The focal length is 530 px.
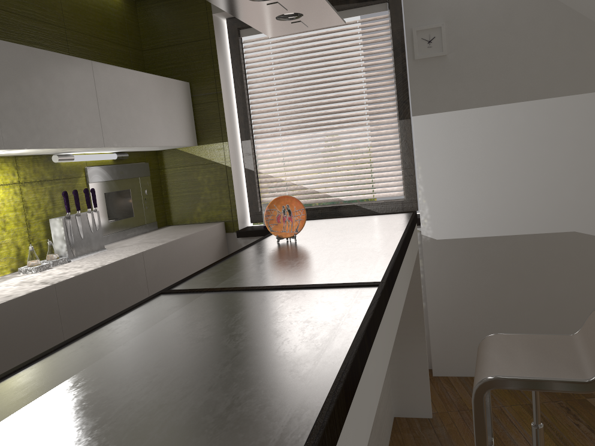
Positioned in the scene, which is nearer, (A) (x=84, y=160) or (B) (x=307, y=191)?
(A) (x=84, y=160)

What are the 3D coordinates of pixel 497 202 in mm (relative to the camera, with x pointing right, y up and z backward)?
(1177, 122, -3141)

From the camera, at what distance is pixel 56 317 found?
6.90 feet

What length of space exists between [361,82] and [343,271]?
7.42 feet

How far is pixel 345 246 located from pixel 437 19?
179 cm

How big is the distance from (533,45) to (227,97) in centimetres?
195

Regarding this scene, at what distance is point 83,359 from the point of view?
3.42 ft

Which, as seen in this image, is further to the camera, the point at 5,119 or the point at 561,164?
the point at 561,164

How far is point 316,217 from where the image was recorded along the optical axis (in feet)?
12.2

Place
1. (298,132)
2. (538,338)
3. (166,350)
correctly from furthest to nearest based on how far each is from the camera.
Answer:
1. (298,132)
2. (538,338)
3. (166,350)

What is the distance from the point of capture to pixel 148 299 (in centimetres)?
147

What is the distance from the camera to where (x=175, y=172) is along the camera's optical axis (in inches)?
149

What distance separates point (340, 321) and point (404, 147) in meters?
2.57

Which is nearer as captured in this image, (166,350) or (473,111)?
(166,350)

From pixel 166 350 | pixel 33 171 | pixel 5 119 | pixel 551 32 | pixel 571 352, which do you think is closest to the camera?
pixel 166 350

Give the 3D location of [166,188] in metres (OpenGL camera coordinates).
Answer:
(-0.94, 0.25, -3.83)

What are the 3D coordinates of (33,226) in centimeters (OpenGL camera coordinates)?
(-131, -2, -264)

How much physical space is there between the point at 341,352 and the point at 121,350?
0.45m

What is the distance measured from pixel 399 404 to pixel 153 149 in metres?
2.22

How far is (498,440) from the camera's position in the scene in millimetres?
2602

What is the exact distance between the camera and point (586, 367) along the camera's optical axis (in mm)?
1628

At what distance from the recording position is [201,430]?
71 cm

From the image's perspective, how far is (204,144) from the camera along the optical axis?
3702mm
